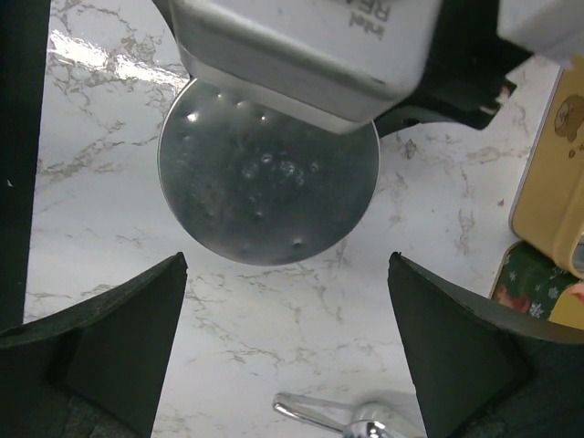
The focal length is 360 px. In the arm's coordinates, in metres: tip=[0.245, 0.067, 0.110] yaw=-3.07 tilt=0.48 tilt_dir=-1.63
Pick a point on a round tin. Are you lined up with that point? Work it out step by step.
Round tin: at (268, 173)
Where the gripper would land: (285, 268)
Gap right in the image ~ -0.006 m
Gap up in the image ~ 0.041 m
Image right, in the arm's axes = (cos(yaw), sin(yaw)) = (cos(-3.07), sin(-3.07)) = (-0.997, -0.072)
Image up, in the arm's axes = (-sin(yaw), cos(yaw)) = (0.072, -0.997)
Move = gap right * image right + gap up * image up = -0.006 * (-0.997, -0.072) + 0.041 * (0.072, -0.997) = (0.009, -0.040) m
Goal = tip + move = (0.245, 0.067) + (0.009, -0.040) = (0.254, 0.027) m
Distance to move = sqrt(0.009**2 + (-0.040)**2) = 0.041 m
Lined up (within 0.02 m)? 0.041 >= 0.02, so no
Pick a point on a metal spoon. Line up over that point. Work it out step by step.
Metal spoon: at (355, 421)
Where the gripper would land: (285, 268)
Gap right in the image ~ 0.064 m
Gap up in the image ~ -0.205 m
Image right, in the arm's axes = (cos(yaw), sin(yaw)) = (cos(-3.07), sin(-3.07)) = (-0.997, -0.072)
Image up, in the arm's axes = (-sin(yaw), cos(yaw)) = (0.072, -0.997)
Move = gap right * image right + gap up * image up = 0.064 * (-0.997, -0.072) + (-0.205) * (0.072, -0.997) = (-0.079, 0.200) m
Goal = tip + move = (0.245, 0.067) + (-0.079, 0.200) = (0.166, 0.267) m
Distance to move = sqrt((-0.079)**2 + 0.200**2) = 0.215 m
Already lined up (within 0.02 m)? 0.215 >= 0.02, so no
